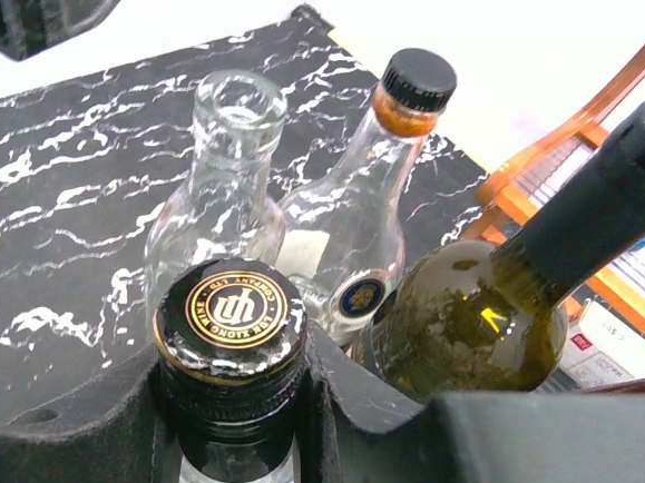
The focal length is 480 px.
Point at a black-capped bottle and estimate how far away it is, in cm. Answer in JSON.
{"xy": [231, 328], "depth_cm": 9.2}
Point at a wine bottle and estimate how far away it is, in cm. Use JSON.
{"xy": [467, 328], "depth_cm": 19.1}
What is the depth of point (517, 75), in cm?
52.2
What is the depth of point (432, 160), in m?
0.56
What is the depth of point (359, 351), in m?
0.26
